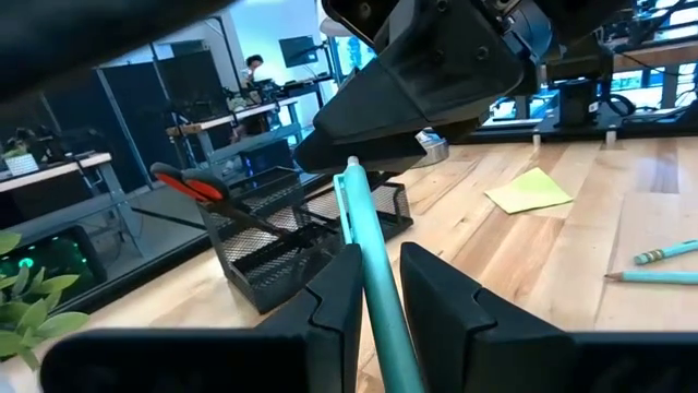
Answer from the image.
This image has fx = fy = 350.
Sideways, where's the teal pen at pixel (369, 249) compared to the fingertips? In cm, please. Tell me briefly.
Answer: For the teal pen at pixel (369, 249): 0.5 cm left.
